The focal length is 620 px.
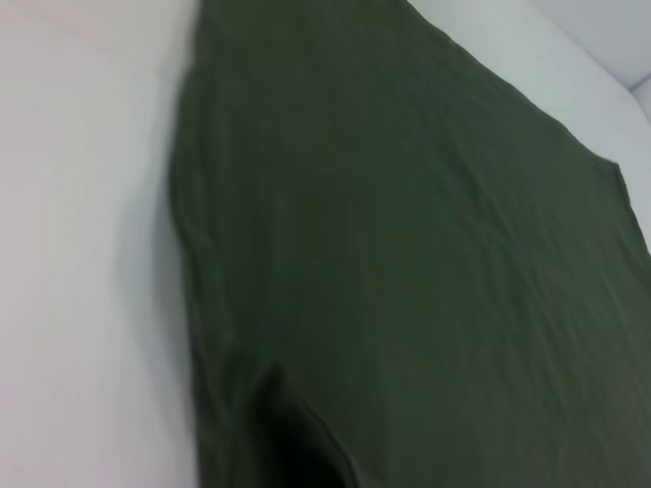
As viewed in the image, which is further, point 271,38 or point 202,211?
point 271,38

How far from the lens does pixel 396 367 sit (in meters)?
0.27

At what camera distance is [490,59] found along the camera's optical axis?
1.983 ft

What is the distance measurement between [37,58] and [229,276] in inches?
4.38

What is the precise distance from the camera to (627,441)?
14.68 inches

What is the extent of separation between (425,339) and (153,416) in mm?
149

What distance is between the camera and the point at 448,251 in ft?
1.18

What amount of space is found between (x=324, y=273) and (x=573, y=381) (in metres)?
0.19

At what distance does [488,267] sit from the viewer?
379 mm

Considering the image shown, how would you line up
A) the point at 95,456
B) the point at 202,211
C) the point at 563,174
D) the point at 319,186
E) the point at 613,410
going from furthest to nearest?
1. the point at 563,174
2. the point at 613,410
3. the point at 319,186
4. the point at 202,211
5. the point at 95,456

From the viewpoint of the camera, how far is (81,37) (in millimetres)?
262

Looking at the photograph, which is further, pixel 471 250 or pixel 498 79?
pixel 498 79

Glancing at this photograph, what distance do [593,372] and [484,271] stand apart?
0.10 m

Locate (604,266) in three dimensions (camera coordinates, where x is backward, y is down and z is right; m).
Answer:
(-0.502, 0.016, 0.230)

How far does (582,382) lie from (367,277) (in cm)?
17.1

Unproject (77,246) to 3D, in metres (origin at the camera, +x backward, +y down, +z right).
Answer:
(-0.208, 0.000, -0.080)

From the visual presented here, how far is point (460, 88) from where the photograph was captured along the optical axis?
50.7 centimetres

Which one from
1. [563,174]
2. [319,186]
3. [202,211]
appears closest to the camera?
[202,211]

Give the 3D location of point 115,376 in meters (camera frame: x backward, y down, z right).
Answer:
(-0.192, 0.040, -0.062)

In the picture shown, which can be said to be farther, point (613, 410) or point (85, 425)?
point (613, 410)

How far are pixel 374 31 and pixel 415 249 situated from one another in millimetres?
202

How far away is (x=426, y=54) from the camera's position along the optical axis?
501 millimetres

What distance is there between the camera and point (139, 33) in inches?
11.32
